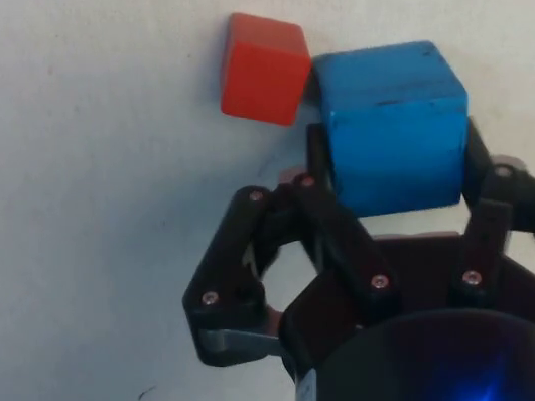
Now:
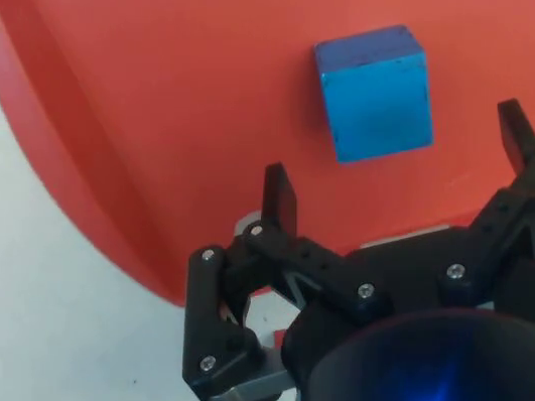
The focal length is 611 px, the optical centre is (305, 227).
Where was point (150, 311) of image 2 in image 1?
out of view
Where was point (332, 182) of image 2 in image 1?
out of view
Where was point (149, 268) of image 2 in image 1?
out of view
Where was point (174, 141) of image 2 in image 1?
out of view
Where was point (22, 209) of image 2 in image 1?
out of view
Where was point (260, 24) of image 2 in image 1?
out of view
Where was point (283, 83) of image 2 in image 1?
out of view
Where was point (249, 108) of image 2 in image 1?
out of view
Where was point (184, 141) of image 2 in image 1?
out of view
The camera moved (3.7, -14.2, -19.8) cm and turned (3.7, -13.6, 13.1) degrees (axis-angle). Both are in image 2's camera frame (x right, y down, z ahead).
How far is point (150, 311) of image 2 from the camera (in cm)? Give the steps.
In image 1: out of view, so can't triangulate
Depth by eye ≈ 43.1 cm
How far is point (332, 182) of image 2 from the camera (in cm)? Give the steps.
In image 1: out of view, so can't triangulate
Depth by eye ≈ 37.7 cm
